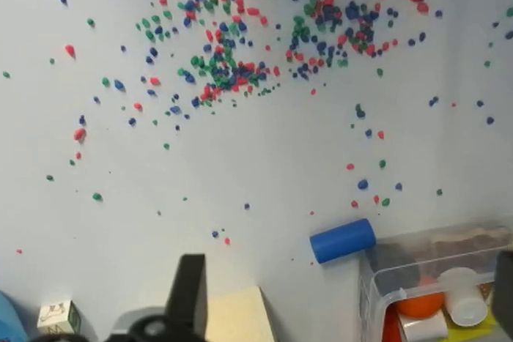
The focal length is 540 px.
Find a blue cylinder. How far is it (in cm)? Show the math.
Pixel: (343, 241)
Endpoints: (313, 251), (373, 231)
Span in the image = sqrt((373 - 313)^2 + (251 - 231)^2) = 63 px
True span: about 6.4 cm
Distance = focal length * true span / span in the image = 540 * 6.4 / 63 = 54.9 cm
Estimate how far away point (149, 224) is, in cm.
51.7
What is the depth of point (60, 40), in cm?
41.5
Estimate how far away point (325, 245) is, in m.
0.539
